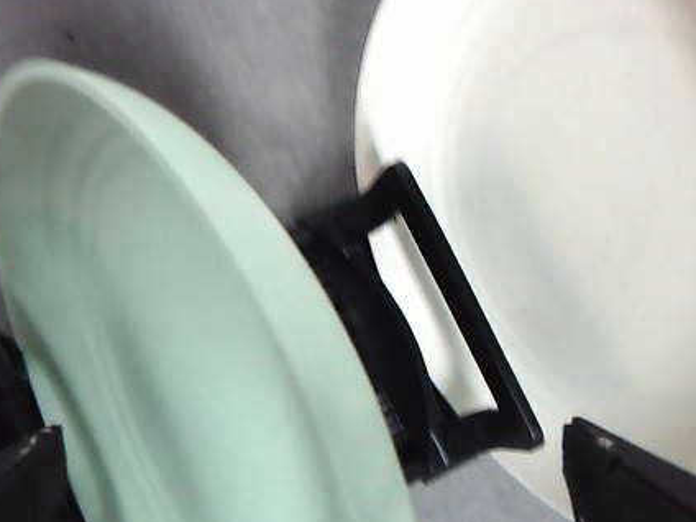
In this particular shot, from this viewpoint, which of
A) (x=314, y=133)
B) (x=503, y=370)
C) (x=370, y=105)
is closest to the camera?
(x=503, y=370)

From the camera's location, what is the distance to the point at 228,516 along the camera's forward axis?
0.735 ft

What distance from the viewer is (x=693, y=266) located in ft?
0.714

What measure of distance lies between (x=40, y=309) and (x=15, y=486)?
150 millimetres

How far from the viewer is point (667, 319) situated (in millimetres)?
231

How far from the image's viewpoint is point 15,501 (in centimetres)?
10.8

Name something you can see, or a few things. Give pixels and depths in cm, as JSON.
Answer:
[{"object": "plate", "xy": [207, 425], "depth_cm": 21.8}]

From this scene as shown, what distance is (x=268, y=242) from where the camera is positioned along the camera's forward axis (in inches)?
5.04

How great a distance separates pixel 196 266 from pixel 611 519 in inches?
4.58

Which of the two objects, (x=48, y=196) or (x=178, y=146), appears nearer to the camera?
(x=178, y=146)

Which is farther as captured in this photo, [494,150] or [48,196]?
[494,150]

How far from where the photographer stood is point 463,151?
272 millimetres

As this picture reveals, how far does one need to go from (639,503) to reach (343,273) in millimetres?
203

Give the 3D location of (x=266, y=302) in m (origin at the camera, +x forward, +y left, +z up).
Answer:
(0.119, 0.013, -0.007)

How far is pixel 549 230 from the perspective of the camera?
260mm

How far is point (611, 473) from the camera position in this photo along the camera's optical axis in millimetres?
116

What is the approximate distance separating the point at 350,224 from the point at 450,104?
6.0cm

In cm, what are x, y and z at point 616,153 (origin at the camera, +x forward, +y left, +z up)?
(22.8, -8.0, 3.2)
